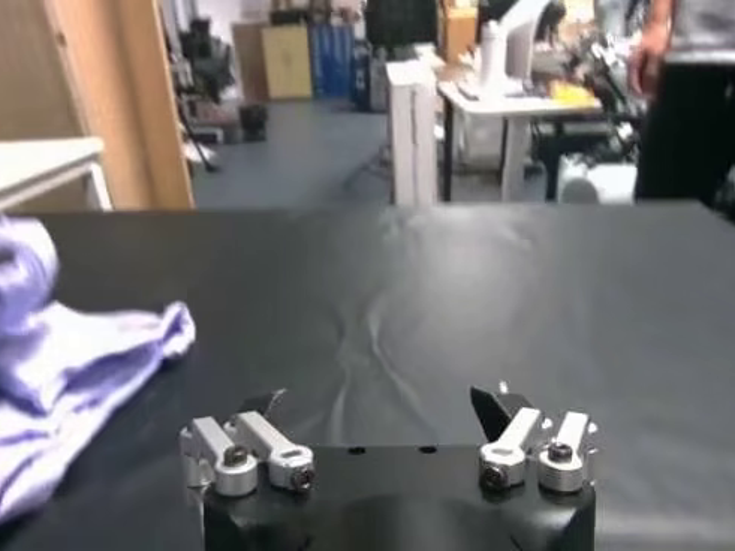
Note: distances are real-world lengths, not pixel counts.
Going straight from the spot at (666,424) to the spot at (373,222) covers 0.38 m.
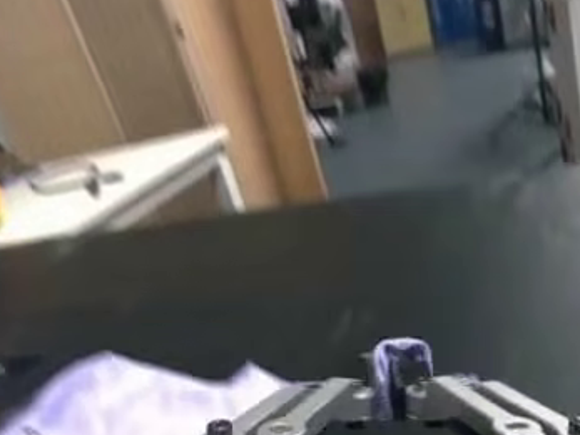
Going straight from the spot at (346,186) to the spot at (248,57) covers 0.81 m.
